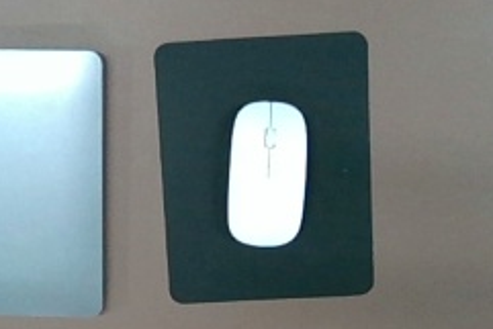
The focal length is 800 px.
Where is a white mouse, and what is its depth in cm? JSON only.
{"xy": [266, 148], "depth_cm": 60.4}
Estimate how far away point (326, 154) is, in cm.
62.4
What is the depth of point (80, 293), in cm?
63.9
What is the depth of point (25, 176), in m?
0.62
